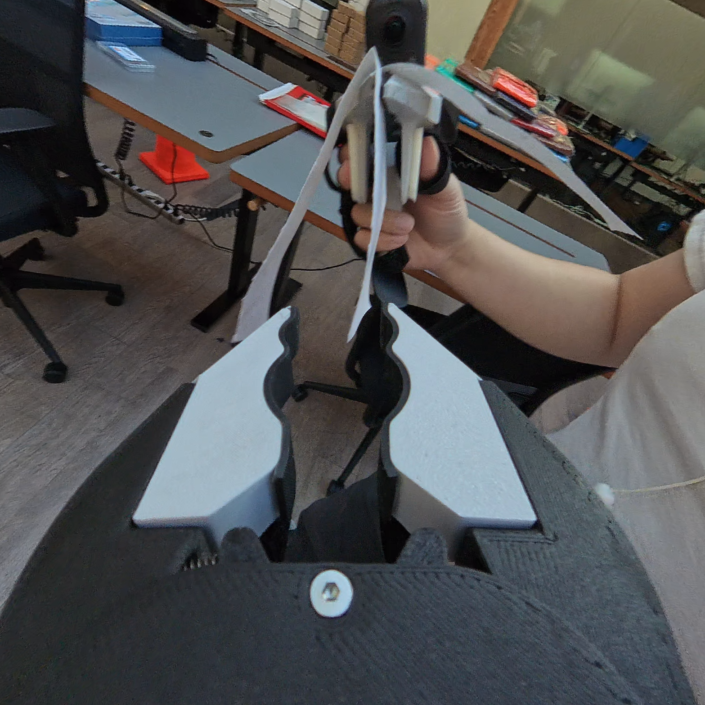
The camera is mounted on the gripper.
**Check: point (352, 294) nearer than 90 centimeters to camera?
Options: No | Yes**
No

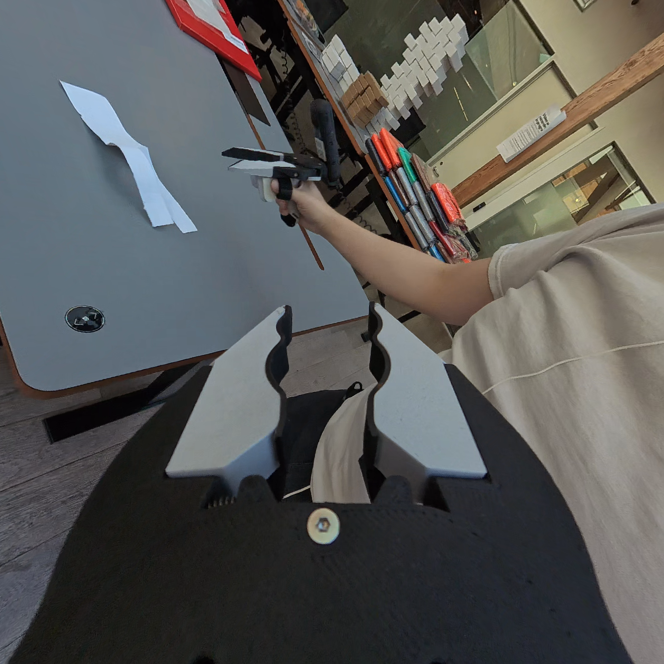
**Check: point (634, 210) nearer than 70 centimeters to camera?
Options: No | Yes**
Yes

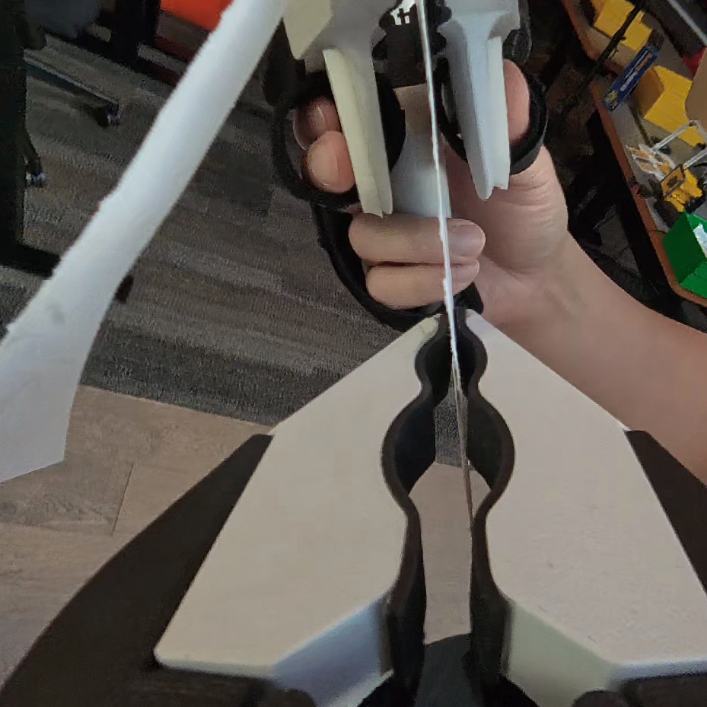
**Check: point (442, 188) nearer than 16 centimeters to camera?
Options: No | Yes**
No

